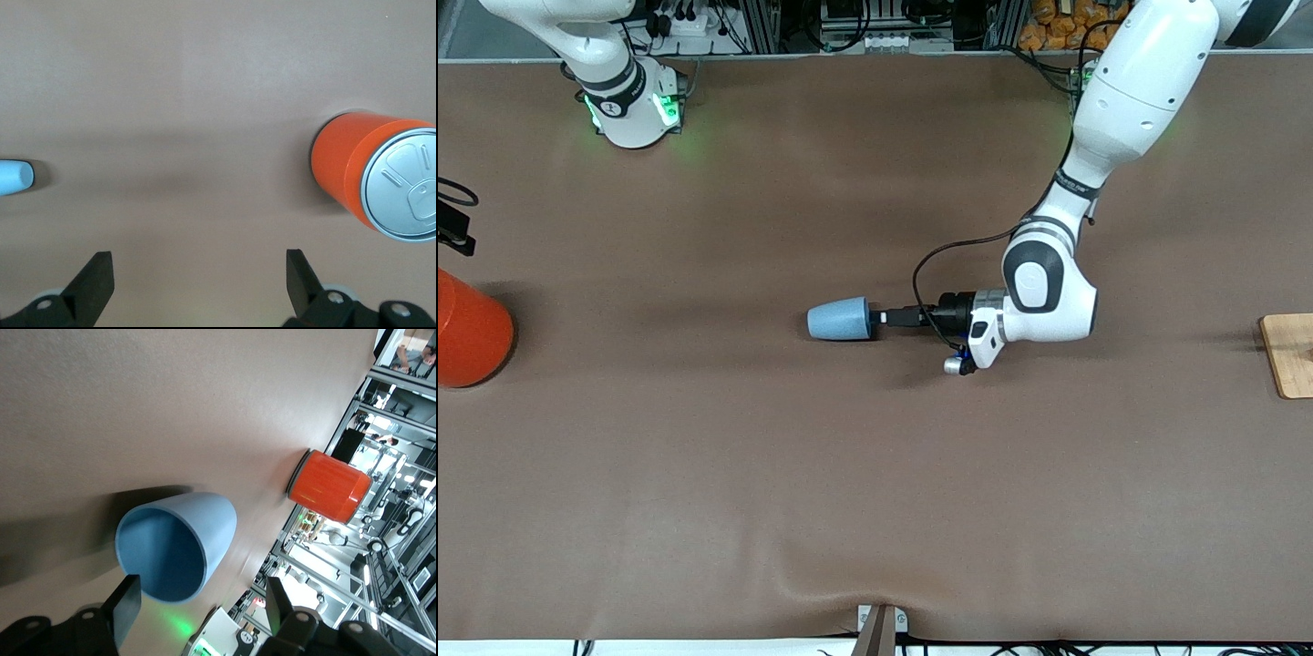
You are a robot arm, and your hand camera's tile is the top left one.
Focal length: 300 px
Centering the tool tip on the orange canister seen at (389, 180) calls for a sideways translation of 24.9 cm right.
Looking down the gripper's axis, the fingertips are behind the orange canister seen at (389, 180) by 23.8 cm.
